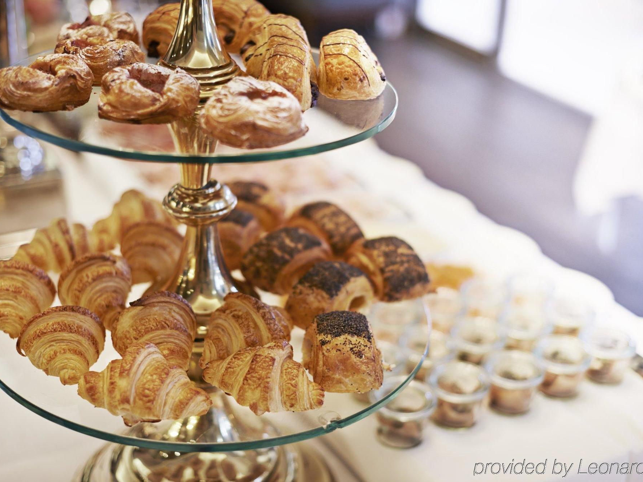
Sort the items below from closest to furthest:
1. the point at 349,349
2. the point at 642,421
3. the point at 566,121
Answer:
the point at 349,349 → the point at 642,421 → the point at 566,121

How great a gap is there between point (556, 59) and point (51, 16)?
303 cm

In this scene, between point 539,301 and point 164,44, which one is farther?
point 539,301

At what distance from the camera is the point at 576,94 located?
3969 millimetres

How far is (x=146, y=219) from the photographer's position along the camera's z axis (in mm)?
1068

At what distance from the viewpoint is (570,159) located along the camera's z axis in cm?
334

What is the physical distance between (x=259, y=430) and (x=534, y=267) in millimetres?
678

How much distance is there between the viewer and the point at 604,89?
383 centimetres

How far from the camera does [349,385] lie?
2.47ft

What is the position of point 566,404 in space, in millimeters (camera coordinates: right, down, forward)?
(335, 224, 989)

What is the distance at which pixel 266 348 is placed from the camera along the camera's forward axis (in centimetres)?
74

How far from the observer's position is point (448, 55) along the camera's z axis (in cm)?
469

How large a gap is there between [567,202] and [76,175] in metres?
2.14

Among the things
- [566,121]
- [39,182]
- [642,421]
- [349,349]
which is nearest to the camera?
[349,349]

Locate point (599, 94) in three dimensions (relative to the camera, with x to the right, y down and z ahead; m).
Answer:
(1.47, -0.77, 3.83)

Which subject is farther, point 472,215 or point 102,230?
point 472,215

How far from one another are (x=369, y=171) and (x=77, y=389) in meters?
0.96

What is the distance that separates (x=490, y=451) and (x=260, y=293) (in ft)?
1.22

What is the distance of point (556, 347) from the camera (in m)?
1.03

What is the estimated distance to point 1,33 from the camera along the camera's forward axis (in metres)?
1.21

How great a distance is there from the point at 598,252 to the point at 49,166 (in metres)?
2.01

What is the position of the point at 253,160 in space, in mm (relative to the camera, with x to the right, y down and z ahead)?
(-59, -70, 617)

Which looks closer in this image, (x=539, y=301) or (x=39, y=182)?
(x=539, y=301)
